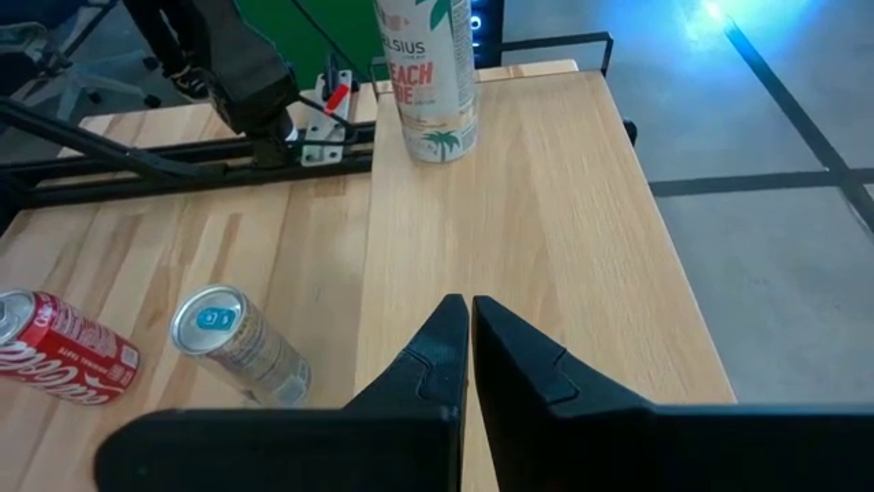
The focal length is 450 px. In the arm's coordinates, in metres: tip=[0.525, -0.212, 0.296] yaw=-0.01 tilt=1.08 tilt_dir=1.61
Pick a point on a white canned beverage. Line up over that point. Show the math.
White canned beverage: at (424, 25)
Where the gripper would land: (485, 471)
Gap right in the picture ≈ -0.019 m
Gap up in the picture ≈ 0.201 m
Picture right, in the arm's axes = (cos(yaw), sin(yaw)) = (cos(-0.01), sin(-0.01)) = (1.000, -0.010)
Picture up, in the arm's axes = (-sin(yaw), cos(yaw)) = (0.010, 1.000)
Move = gap right * picture right + gap up * picture up = -0.019 * (1.000, -0.010) + 0.201 * (0.010, 1.000) = (-0.017, 0.201) m
Target = tip + move = (0.525, -0.212) + (-0.017, 0.201) = (0.508, -0.011) m
Distance to move = sqrt((-0.017)^2 + 0.201^2) = 0.202 m
Already lined up (within 0.02 m)? 0.202 >= 0.02, so no
